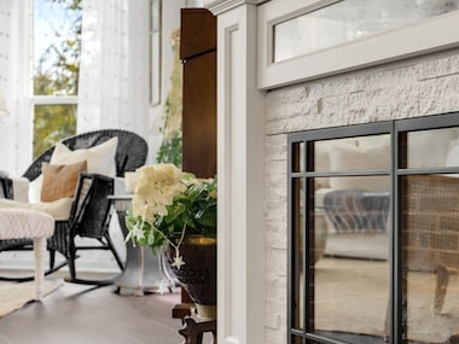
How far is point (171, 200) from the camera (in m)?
2.105
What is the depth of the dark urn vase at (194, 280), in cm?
210.9
